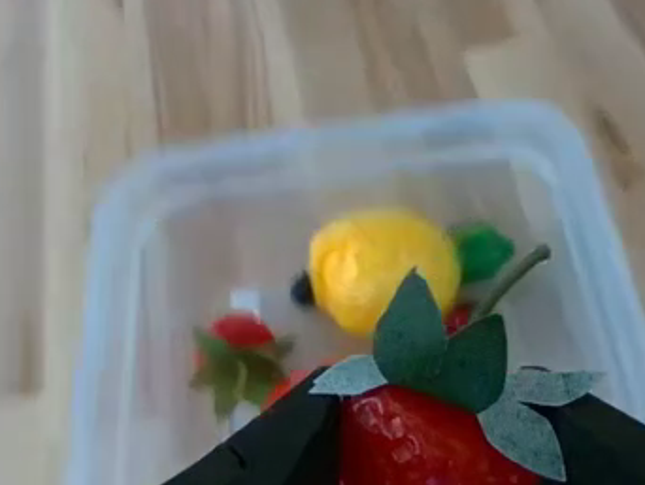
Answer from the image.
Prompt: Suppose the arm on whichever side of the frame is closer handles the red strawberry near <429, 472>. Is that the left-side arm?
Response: no

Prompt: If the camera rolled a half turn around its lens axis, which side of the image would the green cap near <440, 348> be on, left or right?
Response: left

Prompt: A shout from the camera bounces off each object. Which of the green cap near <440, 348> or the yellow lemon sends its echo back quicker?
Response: the green cap

